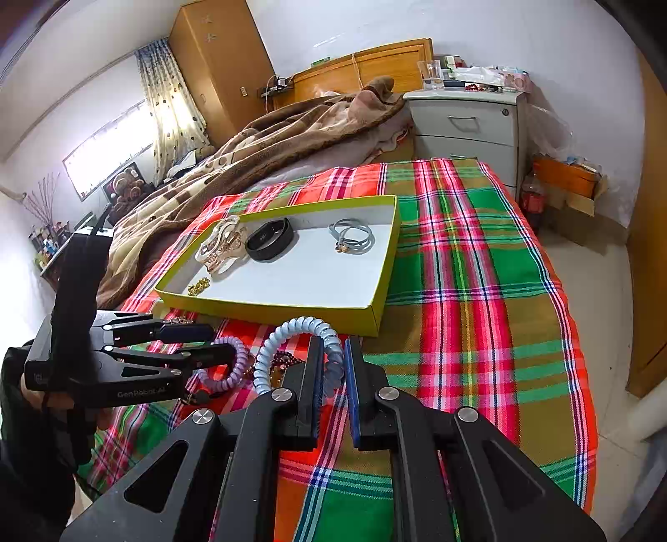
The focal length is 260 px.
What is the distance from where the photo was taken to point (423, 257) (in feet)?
0.72

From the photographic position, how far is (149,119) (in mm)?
1672

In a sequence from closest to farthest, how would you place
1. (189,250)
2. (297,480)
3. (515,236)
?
(297,480), (515,236), (189,250)

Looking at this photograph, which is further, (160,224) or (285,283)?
(160,224)

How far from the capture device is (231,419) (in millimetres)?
70

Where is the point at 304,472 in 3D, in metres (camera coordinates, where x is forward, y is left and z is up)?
(0.122, 0.016, -0.115)

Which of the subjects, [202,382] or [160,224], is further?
[160,224]

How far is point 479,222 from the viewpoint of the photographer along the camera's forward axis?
23.0cm

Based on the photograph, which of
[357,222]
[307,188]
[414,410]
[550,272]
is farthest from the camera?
[307,188]

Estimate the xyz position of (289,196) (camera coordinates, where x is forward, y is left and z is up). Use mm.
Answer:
(390, 67, 133)

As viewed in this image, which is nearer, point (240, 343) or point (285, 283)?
point (240, 343)

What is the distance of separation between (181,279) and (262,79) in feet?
7.07

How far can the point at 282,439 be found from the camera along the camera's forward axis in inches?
2.55

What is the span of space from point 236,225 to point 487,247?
29.2 centimetres

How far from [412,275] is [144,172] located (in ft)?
8.82

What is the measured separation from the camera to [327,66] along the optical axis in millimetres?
1206

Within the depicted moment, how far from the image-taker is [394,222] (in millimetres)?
225

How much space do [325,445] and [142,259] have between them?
0.62 metres

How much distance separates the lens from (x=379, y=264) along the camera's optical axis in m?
0.23

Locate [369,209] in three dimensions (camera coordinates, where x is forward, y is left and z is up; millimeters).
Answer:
(272, -41, 77)

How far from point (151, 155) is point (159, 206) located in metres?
1.51

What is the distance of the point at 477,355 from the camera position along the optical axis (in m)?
0.14
